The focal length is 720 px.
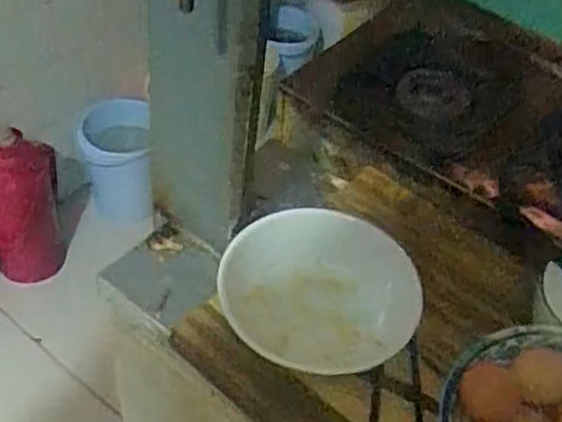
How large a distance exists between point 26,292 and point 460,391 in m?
1.319

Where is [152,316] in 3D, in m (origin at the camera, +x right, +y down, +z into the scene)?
(-0.116, 0.095, 0.641)

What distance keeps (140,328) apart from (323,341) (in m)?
0.175

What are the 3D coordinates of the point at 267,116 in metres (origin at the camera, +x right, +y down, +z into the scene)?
(-0.017, -0.117, 0.885)

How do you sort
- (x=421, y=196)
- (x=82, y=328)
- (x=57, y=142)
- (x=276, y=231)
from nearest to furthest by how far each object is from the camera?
(x=276, y=231) → (x=421, y=196) → (x=82, y=328) → (x=57, y=142)

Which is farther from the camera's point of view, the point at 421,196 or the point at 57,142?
the point at 57,142

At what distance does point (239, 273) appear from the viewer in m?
0.628

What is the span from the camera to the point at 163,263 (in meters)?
0.694

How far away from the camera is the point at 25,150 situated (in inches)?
61.58

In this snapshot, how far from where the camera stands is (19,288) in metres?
1.615

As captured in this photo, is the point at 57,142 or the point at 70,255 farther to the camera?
the point at 57,142

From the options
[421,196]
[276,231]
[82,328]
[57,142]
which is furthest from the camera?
[57,142]

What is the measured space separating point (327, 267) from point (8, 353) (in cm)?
116.8

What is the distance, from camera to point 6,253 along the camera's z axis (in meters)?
1.637

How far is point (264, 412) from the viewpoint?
0.610 m

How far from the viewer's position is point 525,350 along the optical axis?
1.865 ft

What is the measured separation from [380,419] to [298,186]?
30.4cm

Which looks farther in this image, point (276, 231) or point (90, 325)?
point (90, 325)

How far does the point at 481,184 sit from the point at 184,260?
33.2 cm

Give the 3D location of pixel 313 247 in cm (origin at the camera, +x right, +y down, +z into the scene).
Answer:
(2.9, 3.4, 65.9)

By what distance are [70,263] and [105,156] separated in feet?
0.933

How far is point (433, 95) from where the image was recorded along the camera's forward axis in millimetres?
953

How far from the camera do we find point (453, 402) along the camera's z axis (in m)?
0.532
